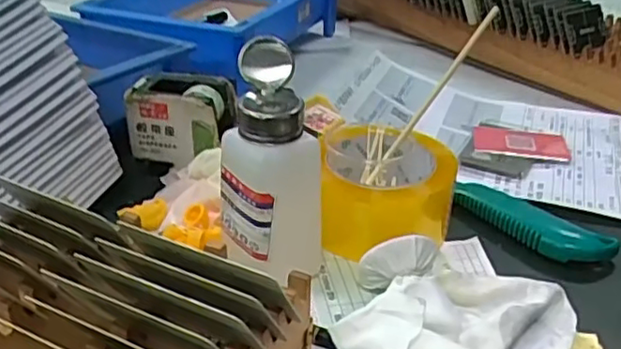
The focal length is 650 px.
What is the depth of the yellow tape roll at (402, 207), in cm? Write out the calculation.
Edges: (321, 192), (453, 192)
Actual size ≈ 9.5 cm
Size in the image = 453 - 321 = 132 px
Distance from the camera = focal length × actual size / size in the image = 650 × 9.5 / 132 = 46.8 cm
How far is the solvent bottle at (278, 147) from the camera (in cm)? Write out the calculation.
Edges: (275, 36), (279, 283)
Actual size ≈ 15.5 cm
Size in the image = √((279 - 275)² + (283 - 36)²) = 247 px
Distance from the camera = focal length × actual size / size in the image = 650 × 15.5 / 247 = 40.8 cm
